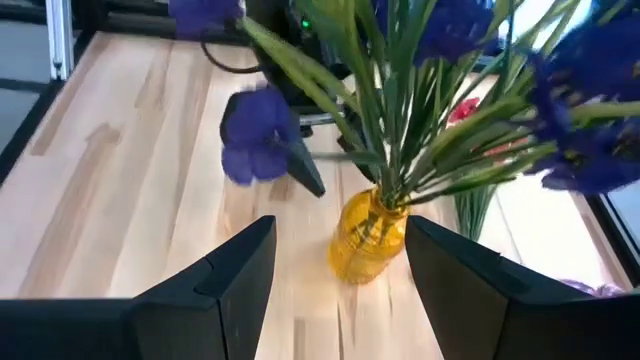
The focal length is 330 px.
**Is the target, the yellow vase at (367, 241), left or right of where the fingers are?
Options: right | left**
right

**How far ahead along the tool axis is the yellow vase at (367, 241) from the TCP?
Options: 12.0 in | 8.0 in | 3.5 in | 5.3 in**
5.3 in

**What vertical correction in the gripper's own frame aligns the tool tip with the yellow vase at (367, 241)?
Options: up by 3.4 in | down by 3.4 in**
down by 3.4 in

